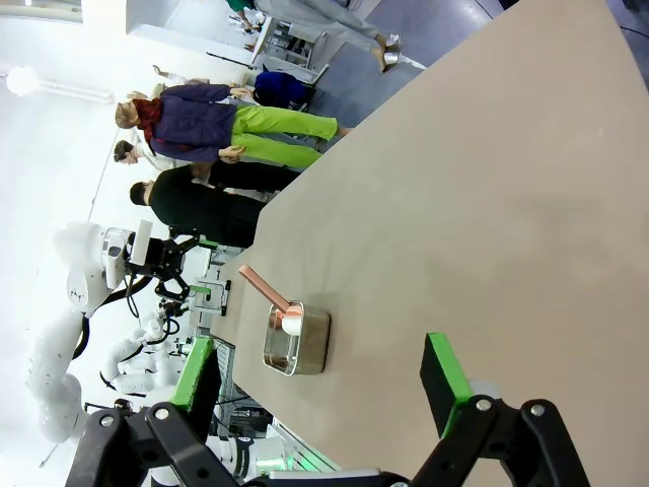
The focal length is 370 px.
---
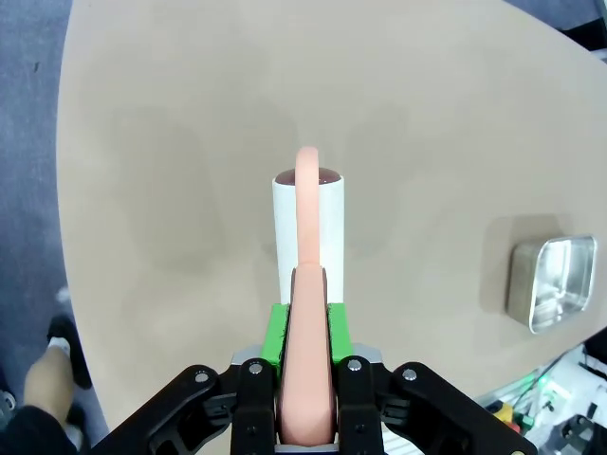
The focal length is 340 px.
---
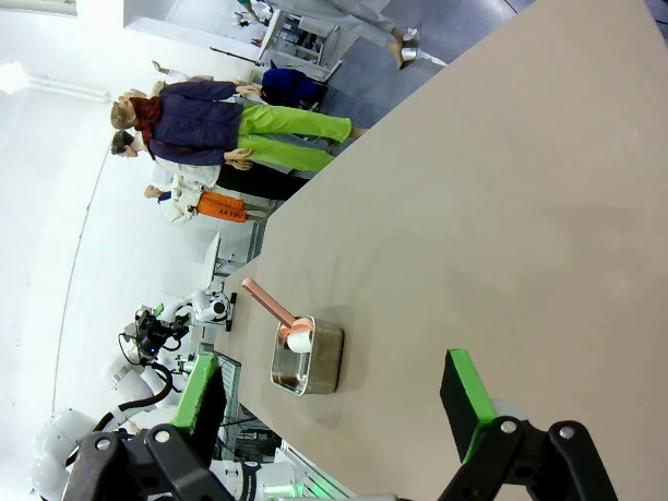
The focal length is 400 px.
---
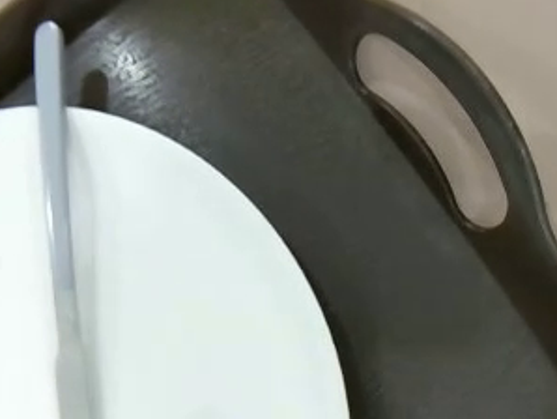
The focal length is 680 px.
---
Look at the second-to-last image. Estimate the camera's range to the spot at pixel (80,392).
377.7 cm.
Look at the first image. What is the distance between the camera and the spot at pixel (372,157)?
61.2 cm.
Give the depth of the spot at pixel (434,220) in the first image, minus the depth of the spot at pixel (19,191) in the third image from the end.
-45.0 cm.
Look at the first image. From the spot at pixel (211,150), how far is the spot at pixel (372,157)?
184.6 cm.
